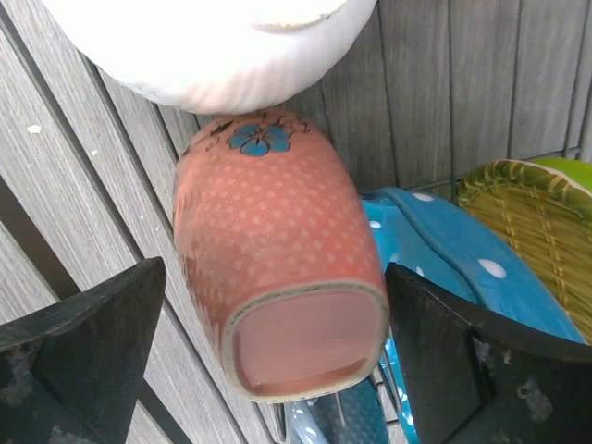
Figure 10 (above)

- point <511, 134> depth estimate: 0.24 m
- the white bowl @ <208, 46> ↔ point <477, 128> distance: 0.18 m
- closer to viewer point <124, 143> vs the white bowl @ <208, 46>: the white bowl @ <208, 46>
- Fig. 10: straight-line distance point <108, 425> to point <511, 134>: 0.24 m
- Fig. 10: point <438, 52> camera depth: 0.20 m
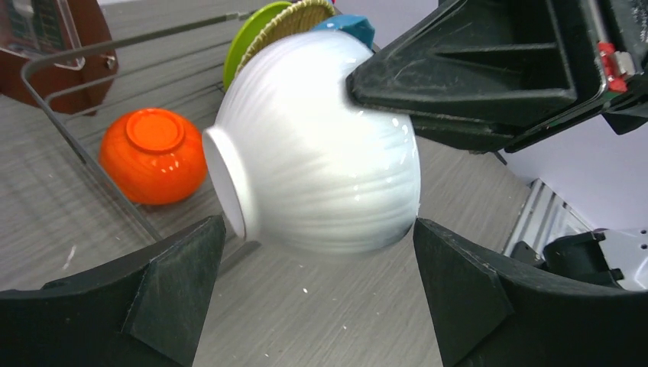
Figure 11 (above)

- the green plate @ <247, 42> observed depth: 0.39 m
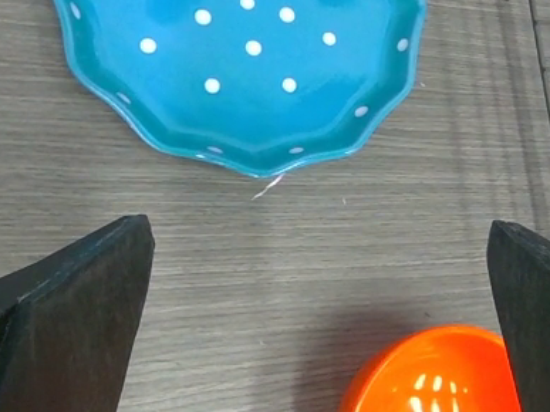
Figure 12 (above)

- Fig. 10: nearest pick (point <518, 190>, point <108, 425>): point <108, 425>
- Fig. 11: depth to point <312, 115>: 0.12 m
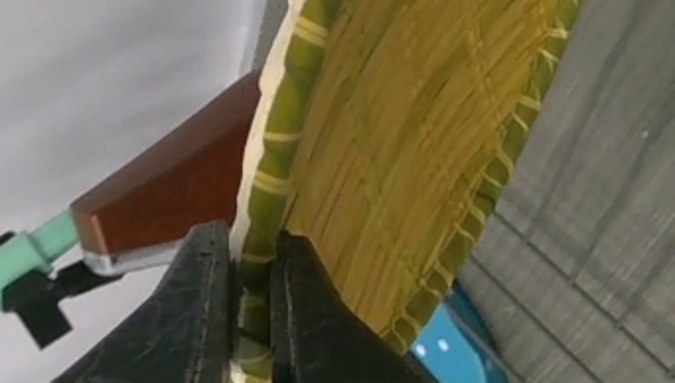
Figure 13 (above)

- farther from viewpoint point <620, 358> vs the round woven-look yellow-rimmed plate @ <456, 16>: point <620, 358>
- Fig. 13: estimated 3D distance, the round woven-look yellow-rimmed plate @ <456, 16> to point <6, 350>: 0.73 m
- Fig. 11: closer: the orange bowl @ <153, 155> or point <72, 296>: point <72, 296>
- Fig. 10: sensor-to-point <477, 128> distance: 0.23 m
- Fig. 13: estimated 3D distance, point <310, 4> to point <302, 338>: 0.05 m
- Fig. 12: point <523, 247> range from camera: 0.12 m
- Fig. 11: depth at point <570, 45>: 0.12 m
